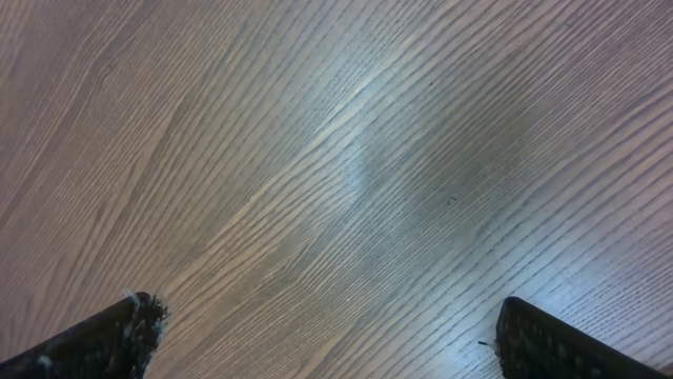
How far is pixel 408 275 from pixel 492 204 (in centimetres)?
10.1

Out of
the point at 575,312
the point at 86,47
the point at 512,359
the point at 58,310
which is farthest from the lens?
the point at 58,310

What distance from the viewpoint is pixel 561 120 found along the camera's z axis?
27.8 cm

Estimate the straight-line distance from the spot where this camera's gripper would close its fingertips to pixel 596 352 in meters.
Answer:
0.059

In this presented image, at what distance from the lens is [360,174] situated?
0.321 metres

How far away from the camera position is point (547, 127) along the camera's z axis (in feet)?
0.922

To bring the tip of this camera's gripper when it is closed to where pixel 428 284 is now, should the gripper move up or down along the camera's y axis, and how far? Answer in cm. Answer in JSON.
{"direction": "down", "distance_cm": 5.7}

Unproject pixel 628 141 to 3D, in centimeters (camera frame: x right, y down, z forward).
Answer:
(23.6, -3.7, 27.0)

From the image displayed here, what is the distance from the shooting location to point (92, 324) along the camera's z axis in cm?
7.1

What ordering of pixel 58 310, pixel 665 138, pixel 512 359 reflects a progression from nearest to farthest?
pixel 512 359, pixel 665 138, pixel 58 310

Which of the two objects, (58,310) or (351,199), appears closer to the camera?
(351,199)

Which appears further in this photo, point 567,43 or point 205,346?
point 205,346

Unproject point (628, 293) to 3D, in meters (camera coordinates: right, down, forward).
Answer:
(0.253, 0.090, 0.289)

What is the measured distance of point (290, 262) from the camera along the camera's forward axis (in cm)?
35.2

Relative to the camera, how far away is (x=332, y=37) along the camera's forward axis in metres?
0.305

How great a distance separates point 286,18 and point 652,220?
1.166 feet

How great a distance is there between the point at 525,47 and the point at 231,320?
390 mm

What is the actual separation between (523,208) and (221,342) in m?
0.347

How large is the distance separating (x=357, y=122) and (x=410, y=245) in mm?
126

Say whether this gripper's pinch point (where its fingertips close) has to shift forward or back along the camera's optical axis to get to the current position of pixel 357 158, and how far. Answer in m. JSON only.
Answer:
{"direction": "forward", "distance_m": 0.224}

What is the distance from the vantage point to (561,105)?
10.86 inches

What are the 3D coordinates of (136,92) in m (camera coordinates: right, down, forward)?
(-0.207, -0.101, 0.356)

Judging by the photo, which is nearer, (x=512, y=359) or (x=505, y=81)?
(x=512, y=359)

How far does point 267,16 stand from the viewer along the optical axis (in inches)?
12.35

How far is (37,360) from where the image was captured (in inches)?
2.32

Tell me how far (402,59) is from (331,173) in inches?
4.69

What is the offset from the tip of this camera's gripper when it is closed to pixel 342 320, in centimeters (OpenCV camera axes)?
(0.9, 10.2, 25.7)
